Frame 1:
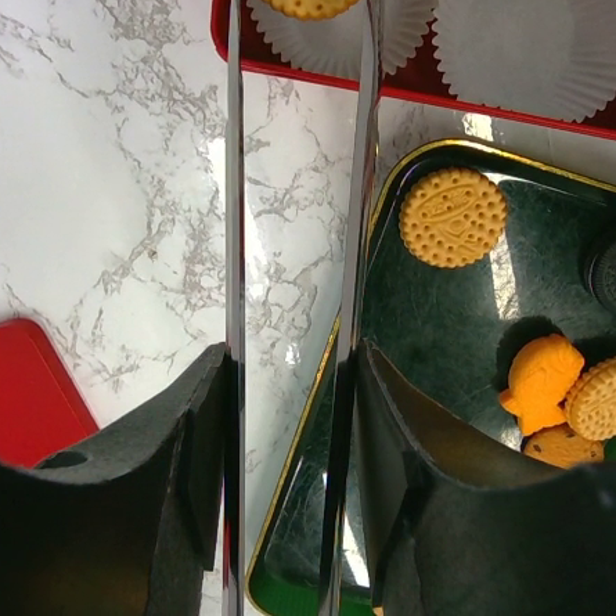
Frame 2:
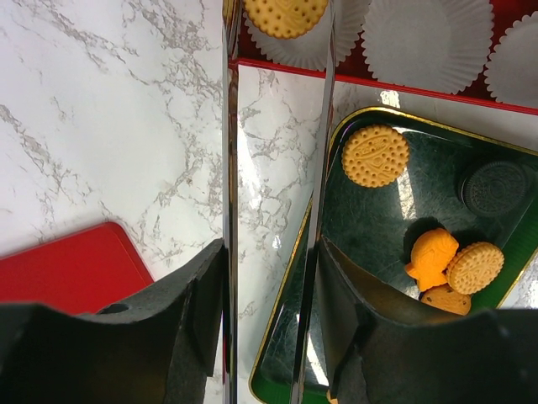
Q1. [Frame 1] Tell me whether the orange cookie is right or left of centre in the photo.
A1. right

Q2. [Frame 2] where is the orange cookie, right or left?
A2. right

